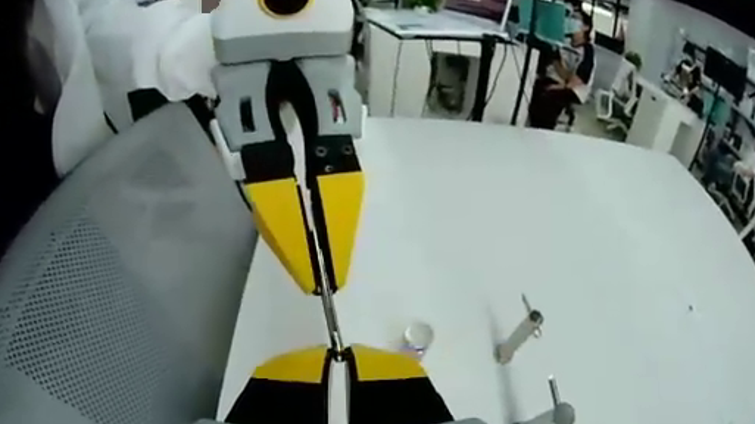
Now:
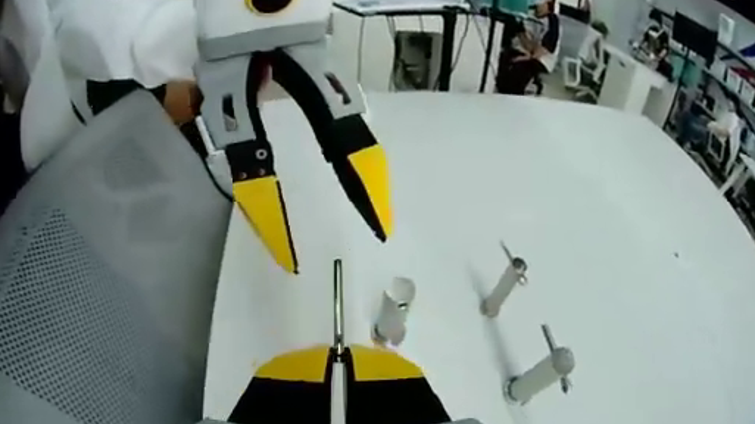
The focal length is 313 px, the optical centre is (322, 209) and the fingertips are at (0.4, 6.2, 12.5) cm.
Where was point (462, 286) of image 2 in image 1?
[479, 326]
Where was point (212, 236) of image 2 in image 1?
[238, 253]
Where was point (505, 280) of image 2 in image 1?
[521, 330]
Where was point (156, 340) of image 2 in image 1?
[175, 349]
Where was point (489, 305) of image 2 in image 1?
[502, 352]
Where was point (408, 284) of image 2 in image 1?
[426, 329]
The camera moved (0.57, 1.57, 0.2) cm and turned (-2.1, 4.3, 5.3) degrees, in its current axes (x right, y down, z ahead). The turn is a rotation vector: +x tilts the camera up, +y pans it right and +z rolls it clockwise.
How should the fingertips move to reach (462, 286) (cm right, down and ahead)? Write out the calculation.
Match in image 1: (479, 326)
Lens distortion: too large to triangulate
Depth ≈ 24.7 cm
Right of the camera ≈ 12.2 cm
Down from the camera ≈ 6.7 cm
From the fingertips = (right, down, depth) - fingertips = (12.2, 6.7, 24.7) - (0.4, 6.2, 12.5) = (11.8, 0.5, 12.2) cm
Between the fingers? no
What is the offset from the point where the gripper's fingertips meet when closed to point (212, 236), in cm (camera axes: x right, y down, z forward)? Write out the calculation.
Match in image 1: (238, 253)
Lens distortion: small
Corrected for the turn = (238, 253) rotated by (2.1, -4.3, -5.3) degrees = (217, 251)
Shift in y = 251 - 236 = 15 px
Pixels from centre = 251 - 209 = 42 px
Depth = (focal length × move down - pixels from centre × move ahead) / shift = (313 × 1.57 - 42 × 0.2) / 15 = (491.41 - 8.4) / 15 = 483.01 / 15 = 32.2 cm
Right of the camera ≈ -11.9 cm
Down from the camera ≈ 2.9 cm
From the fingertips = (right, down, depth) - fingertips = (-11.9, 2.9, 32.2) - (0.4, 6.2, 12.5) = (-12.3, -3.3, 19.7) cm
Between the fingers? no
